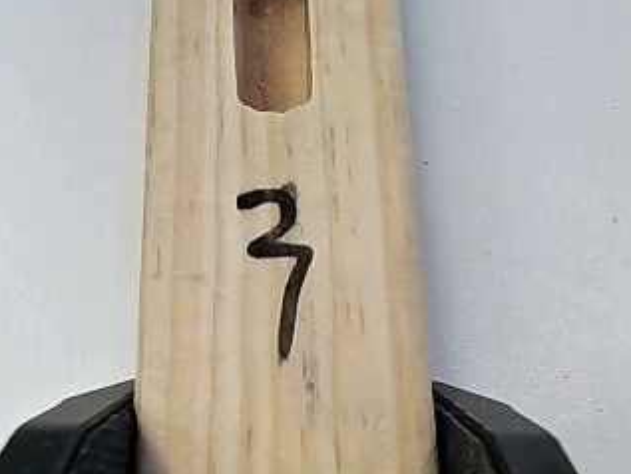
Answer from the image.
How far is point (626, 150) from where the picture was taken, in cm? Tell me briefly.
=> Point (626, 150) sits 12.6 centimeters from the camera.
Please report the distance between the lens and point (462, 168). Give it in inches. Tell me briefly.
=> The camera is separated from point (462, 168) by 4.9 inches.
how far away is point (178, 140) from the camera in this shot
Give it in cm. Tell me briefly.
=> Along the camera's viewing axis, point (178, 140) is 10.0 centimeters out.
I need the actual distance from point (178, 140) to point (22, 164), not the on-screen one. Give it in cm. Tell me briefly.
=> The segment joining point (178, 140) and point (22, 164) has a length of 4.7 centimeters.
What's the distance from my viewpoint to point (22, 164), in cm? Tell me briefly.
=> Point (22, 164) appears at a camera distance of 12.7 centimeters.
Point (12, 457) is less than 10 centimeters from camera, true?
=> yes
